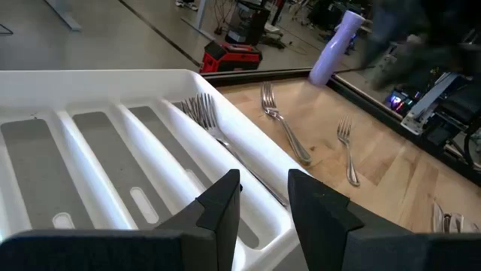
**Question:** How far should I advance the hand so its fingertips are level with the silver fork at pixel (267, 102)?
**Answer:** 15.9 inches

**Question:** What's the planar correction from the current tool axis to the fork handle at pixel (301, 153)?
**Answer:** 3.4 inches right / 4.2 inches down

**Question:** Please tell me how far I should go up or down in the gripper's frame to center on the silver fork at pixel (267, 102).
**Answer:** 1.9 inches down

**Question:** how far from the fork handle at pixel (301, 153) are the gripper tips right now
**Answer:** 12.0 inches

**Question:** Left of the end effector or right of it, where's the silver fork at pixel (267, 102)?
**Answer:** right

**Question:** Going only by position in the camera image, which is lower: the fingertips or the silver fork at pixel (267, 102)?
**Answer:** the fingertips

